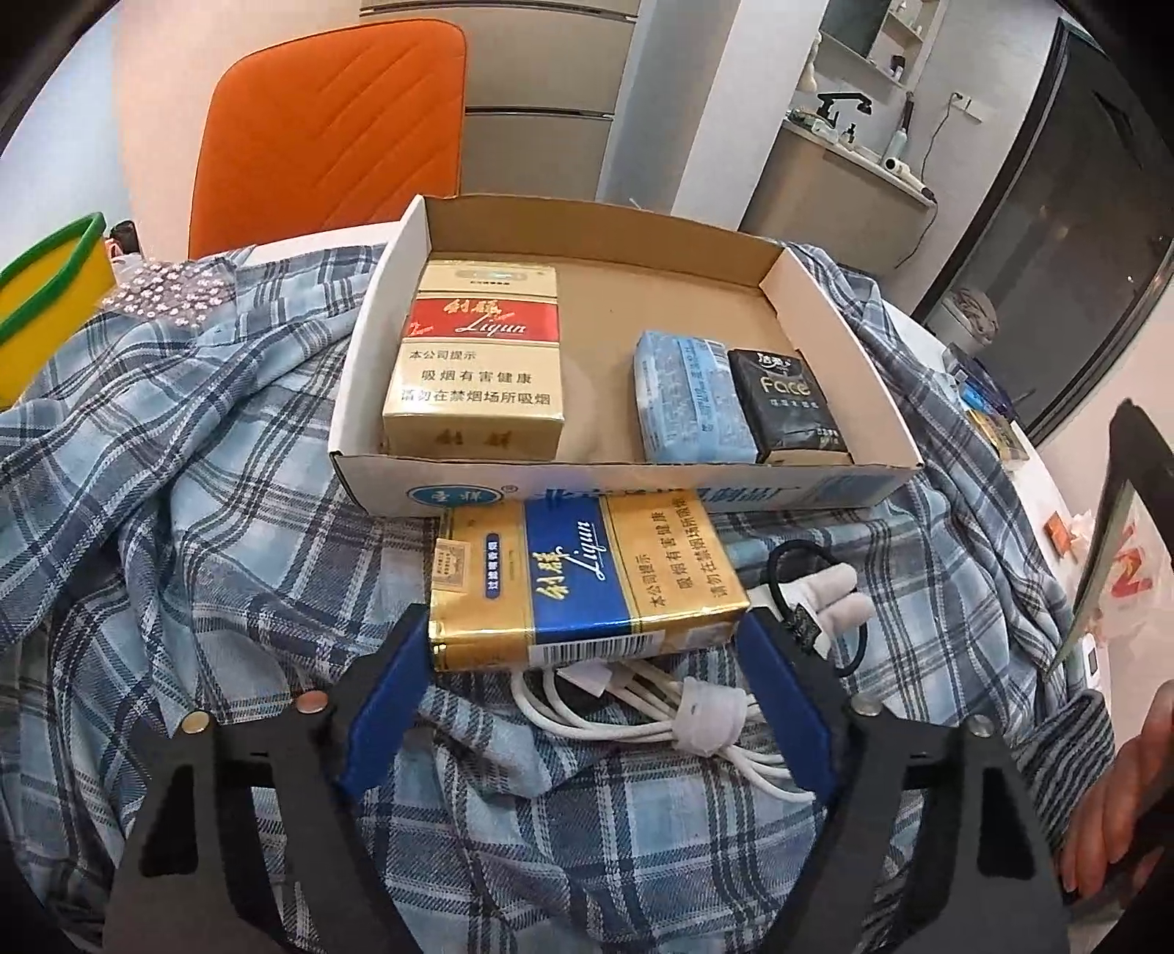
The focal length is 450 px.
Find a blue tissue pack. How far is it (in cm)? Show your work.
Location: (687, 398)
Opposite edges: (636, 397), (737, 396)
Apparent size = √((737 − 636)² + (397 − 396)²) = 101 px
True size ≈ 4.2 cm
Depth = focal length × true size ÷ apparent size = 450 × 4.2 ÷ 101 = 18.7 cm
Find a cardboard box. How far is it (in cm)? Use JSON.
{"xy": [633, 269], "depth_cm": 26.1}
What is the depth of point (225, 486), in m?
0.143
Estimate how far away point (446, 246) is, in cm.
23.4
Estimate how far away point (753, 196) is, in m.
1.114
